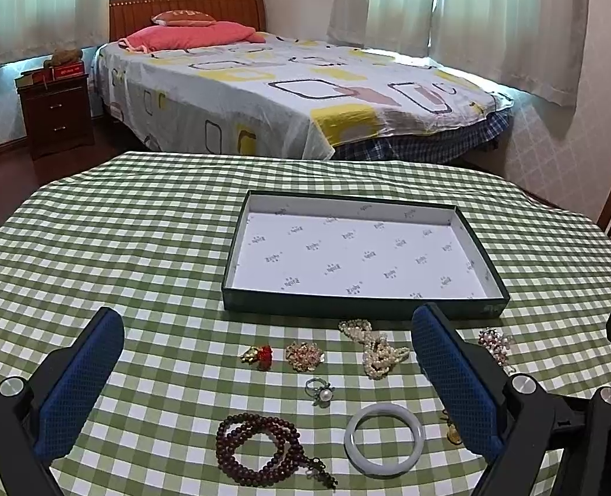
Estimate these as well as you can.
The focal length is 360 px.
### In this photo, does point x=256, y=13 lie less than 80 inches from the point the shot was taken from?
No.

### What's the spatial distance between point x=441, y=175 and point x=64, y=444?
31.7 inches.

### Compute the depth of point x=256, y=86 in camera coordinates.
36.8 inches.

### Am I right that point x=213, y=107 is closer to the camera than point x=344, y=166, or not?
No.

